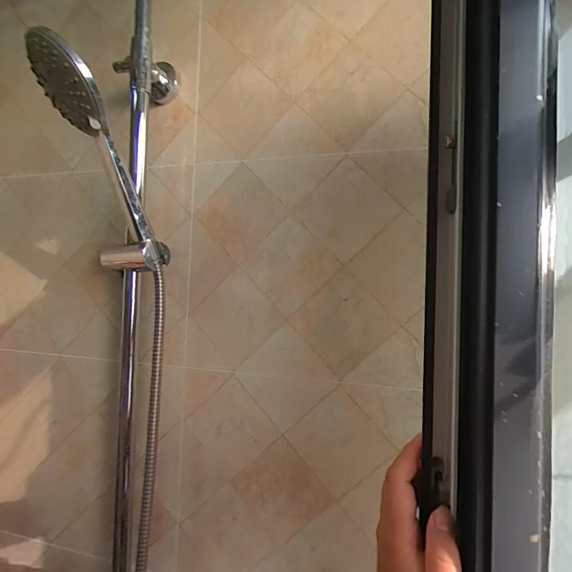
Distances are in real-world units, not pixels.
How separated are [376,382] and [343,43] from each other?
442mm

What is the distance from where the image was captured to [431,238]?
29.8 cm

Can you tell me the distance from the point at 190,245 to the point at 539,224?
0.421 meters

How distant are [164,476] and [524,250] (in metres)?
0.531

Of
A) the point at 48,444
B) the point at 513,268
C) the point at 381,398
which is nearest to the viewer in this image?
the point at 513,268

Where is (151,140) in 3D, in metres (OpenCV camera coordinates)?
(-0.195, -0.211, 0.524)

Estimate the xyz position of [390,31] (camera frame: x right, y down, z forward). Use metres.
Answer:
(0.135, -0.327, 0.465)

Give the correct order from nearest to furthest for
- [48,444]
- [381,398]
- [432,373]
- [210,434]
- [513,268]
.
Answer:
[513,268], [432,373], [381,398], [210,434], [48,444]

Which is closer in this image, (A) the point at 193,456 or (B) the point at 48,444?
(A) the point at 193,456

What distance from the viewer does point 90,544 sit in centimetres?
56.0

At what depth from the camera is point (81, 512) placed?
1.847 ft

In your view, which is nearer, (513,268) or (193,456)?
(513,268)

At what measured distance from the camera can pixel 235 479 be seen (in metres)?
0.497

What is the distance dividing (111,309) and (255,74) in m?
0.409

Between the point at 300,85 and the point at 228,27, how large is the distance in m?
0.147

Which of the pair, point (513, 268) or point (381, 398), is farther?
point (381, 398)

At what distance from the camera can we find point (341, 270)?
46.9 centimetres

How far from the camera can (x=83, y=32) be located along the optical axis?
541 millimetres

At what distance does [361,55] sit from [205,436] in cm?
55.9

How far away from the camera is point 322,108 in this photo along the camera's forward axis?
0.486 m

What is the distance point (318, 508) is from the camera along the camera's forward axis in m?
0.465

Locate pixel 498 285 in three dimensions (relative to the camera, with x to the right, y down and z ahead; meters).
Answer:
(0.139, 0.000, 0.236)

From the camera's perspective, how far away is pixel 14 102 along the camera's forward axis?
0.597 metres
